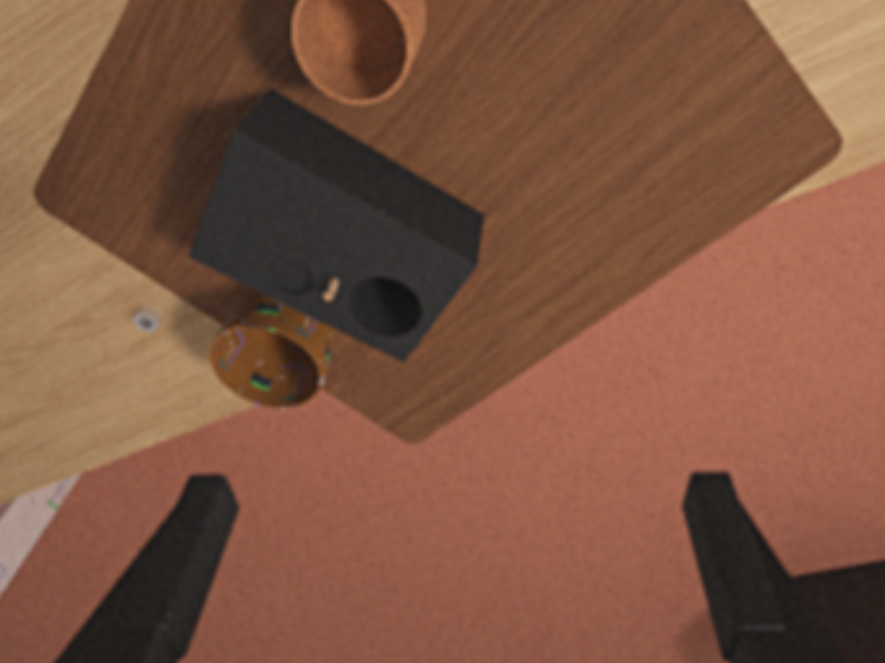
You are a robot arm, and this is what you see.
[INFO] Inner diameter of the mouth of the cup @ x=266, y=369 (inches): 3.4 inches
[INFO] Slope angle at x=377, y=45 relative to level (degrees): 0 deg
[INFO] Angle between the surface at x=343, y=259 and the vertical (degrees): 90 deg
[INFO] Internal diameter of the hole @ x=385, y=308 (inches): 2.1 inches
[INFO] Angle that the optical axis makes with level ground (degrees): 50 deg
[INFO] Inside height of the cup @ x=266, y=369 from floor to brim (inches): 2.7 inches
